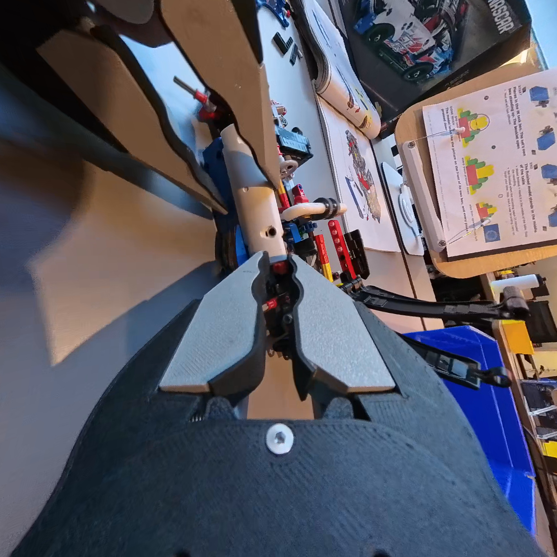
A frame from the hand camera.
does the set box at pixel [437, 39] sit further than 30 cm away from the lens
(Y/N) Answer: Y
I need to know: is the blue bin at pixel [488, 401] nearer the camera than the white body panel at pixel [256, 208] is? (Y/N) Answer: N
Is pixel [138, 348] farther from the camera than the open instruction booklet at pixel [358, 180], or is it the other way around? Answer: open instruction booklet at pixel [358, 180]
How far is pixel [414, 54] from where the picture was taken in centimeters? Round it. Digits only. Answer: 49
